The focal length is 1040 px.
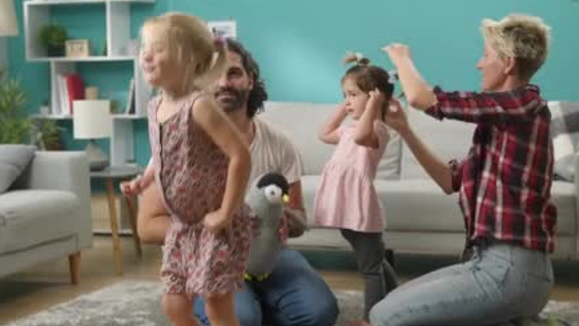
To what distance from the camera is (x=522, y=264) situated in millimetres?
3064

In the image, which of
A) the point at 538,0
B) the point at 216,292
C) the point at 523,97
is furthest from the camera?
the point at 538,0

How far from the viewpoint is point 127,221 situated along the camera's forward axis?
5.55m

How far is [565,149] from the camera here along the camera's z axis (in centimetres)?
455

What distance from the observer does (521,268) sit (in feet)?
10.0

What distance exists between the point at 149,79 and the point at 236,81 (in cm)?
84

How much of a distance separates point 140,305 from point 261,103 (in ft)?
3.39

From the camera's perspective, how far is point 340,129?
3.69m

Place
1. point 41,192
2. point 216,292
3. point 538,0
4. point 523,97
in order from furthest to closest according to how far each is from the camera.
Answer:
1. point 538,0
2. point 41,192
3. point 523,97
4. point 216,292

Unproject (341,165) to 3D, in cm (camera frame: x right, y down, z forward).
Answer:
(17, 1, 348)

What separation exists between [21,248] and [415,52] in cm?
243

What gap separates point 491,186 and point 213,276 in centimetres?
108

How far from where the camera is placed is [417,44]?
549 cm

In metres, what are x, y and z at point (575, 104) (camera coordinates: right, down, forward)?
(1.31, -0.27, 4.75)

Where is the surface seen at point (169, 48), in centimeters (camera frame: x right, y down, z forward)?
(-26, -25, 224)

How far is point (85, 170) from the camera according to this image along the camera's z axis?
4.52 m

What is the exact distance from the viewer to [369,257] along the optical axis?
11.1 feet

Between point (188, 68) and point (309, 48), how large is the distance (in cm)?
347

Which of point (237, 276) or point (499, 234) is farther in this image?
point (499, 234)

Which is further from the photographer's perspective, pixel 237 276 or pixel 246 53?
pixel 246 53

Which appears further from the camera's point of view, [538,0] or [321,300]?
[538,0]

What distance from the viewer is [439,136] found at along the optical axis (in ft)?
16.1

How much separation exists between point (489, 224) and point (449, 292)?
0.80 ft
